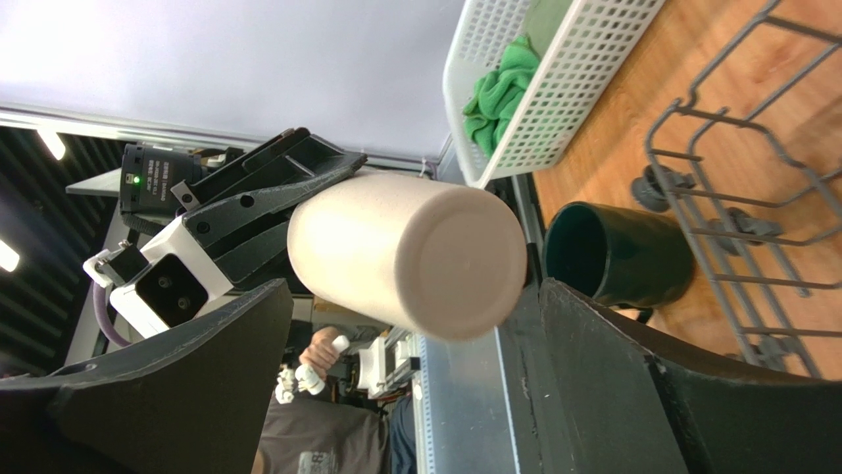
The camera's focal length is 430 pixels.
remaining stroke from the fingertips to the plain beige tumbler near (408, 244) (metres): 0.014
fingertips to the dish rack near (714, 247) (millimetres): 191
